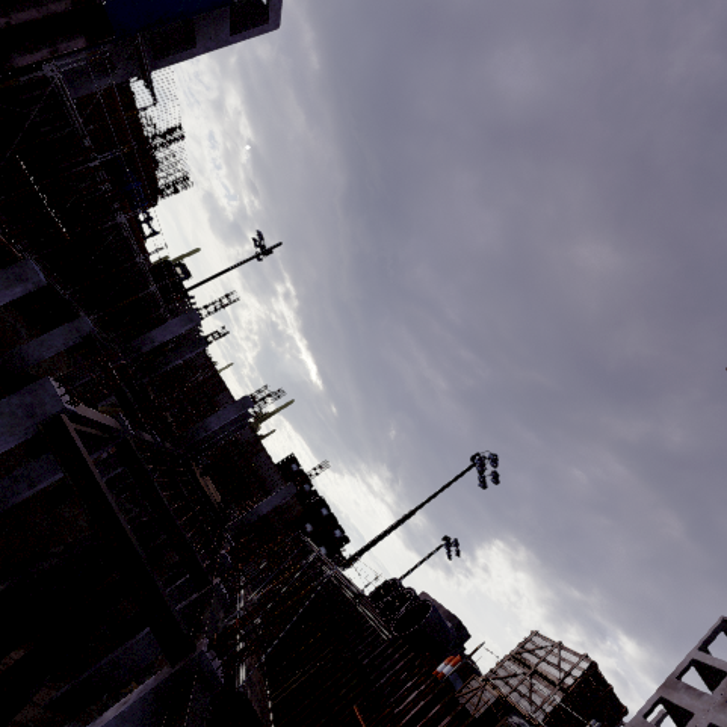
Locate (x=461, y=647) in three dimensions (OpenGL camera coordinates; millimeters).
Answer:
(4221, -12400, -21907)

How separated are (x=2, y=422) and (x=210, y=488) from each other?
23368mm

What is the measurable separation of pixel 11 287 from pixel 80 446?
7.40m

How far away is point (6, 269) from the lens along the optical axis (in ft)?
41.2

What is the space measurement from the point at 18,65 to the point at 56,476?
992 cm

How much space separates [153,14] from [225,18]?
5.33 meters

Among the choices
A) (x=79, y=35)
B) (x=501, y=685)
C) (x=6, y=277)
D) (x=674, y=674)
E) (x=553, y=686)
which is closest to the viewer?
(x=79, y=35)

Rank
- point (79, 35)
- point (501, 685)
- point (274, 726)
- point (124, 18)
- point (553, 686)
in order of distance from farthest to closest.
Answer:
point (124, 18), point (274, 726), point (501, 685), point (553, 686), point (79, 35)

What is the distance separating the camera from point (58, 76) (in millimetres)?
12501

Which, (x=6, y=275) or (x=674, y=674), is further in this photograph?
(x=674, y=674)

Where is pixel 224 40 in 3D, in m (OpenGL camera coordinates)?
(-6.95, 16.05, -23.06)

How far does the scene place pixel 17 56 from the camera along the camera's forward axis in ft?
17.2

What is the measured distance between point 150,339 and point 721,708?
141 feet

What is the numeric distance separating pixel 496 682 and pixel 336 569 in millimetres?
7418

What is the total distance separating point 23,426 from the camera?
24.7 ft

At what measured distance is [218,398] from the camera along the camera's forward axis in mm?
53897

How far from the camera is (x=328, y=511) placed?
59107 millimetres

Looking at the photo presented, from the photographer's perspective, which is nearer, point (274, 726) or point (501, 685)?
point (501, 685)

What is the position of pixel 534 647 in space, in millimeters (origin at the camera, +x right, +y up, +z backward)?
(4080, -6838, -12158)

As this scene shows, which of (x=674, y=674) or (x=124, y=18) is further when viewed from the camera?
(x=674, y=674)

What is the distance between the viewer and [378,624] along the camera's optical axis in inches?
608

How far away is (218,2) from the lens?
1898cm

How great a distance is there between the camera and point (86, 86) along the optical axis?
2086 cm
